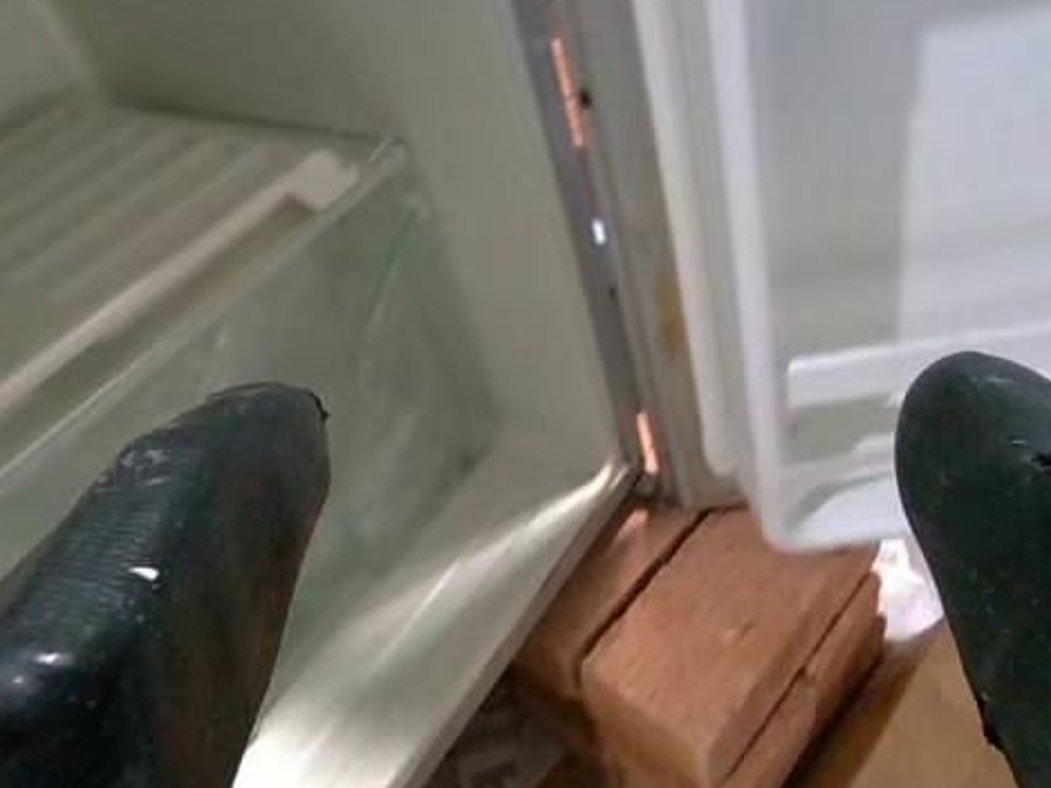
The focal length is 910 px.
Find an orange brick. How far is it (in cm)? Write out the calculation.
Location: (684, 679)
Edges: (650, 582), (792, 679)
Apparent span = sqrt((792 - 650)**2 + (679 - 582)**2) = 172 px
True span ~ 10.7 cm
Depth = focal length * true span / apparent span = 910 * 10.7 / 172 = 56.6 cm
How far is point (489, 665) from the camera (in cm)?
51.8
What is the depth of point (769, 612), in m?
0.565
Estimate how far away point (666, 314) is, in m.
0.458
